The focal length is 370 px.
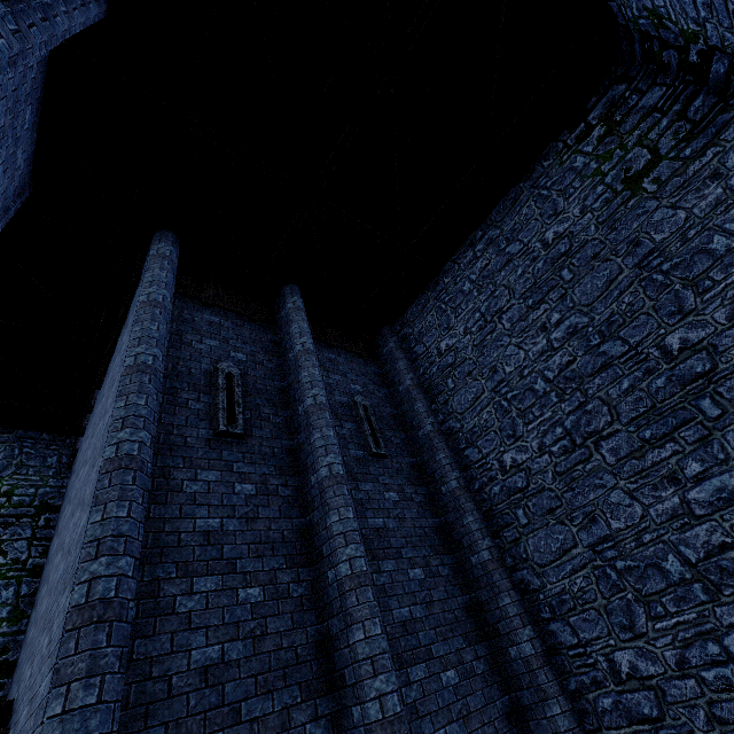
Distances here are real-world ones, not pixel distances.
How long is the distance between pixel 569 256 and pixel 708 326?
283cm

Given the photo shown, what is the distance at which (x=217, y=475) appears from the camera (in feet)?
18.7

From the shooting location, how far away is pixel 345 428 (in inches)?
325

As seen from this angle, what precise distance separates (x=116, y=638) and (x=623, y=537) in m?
6.79

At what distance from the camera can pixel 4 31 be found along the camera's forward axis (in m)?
2.78

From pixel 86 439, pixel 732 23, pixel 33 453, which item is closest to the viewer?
pixel 732 23

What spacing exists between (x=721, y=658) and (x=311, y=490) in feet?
19.5

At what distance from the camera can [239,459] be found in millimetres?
6109

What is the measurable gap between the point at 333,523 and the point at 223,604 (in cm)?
172

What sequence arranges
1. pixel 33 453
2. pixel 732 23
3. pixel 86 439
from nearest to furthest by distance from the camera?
pixel 732 23, pixel 86 439, pixel 33 453

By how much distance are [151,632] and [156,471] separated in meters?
1.94

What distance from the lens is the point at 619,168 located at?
7309 mm

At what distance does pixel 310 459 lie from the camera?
255 inches

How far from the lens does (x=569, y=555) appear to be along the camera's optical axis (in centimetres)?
633

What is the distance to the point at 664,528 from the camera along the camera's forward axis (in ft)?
17.9

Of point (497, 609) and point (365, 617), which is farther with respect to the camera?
point (497, 609)

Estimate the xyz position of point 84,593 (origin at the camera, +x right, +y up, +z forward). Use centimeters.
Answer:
(-259, -207, 336)

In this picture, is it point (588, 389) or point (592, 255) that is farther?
point (592, 255)

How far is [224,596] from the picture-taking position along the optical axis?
15.3ft

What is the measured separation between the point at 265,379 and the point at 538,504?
234 inches

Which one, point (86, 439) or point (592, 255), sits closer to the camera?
point (592, 255)

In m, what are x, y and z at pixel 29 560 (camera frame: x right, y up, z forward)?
(-8.39, -4.80, 9.12)

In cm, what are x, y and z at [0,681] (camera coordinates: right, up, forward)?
(-765, -657, 766)
